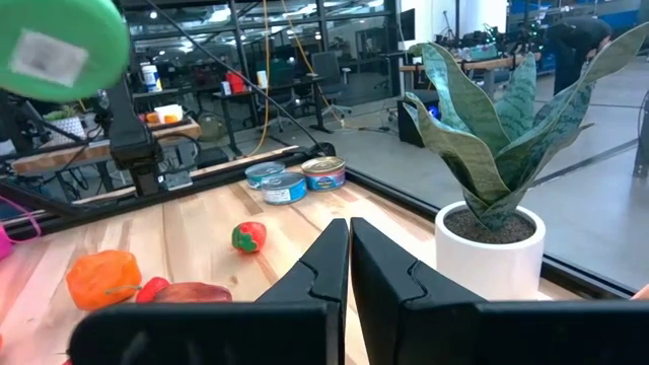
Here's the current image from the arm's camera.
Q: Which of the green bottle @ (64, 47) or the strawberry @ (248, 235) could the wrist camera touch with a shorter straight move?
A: the green bottle
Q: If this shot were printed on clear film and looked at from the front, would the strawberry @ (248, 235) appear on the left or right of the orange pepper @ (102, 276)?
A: right
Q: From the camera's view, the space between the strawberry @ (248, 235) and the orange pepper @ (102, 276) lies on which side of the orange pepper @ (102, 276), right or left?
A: right
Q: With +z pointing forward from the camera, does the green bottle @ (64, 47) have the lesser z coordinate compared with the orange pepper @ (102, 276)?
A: yes
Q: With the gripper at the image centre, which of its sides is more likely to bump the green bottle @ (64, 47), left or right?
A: left
